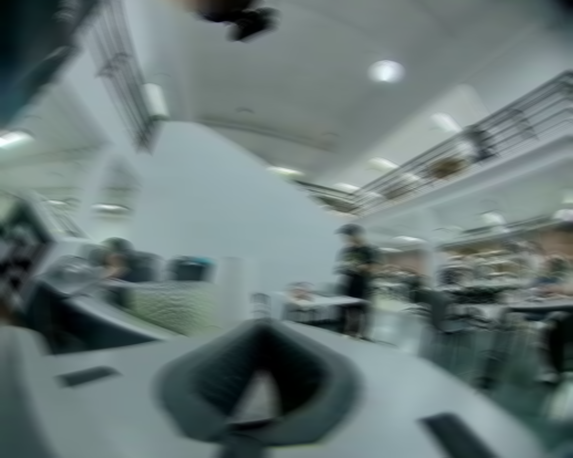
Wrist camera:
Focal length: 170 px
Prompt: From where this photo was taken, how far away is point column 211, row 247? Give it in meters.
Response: 2.3

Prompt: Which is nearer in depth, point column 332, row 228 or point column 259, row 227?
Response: point column 259, row 227

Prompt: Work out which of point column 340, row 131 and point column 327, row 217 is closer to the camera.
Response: point column 327, row 217

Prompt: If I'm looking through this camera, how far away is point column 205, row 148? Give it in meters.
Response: 2.6

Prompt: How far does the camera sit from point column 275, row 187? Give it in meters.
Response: 2.9

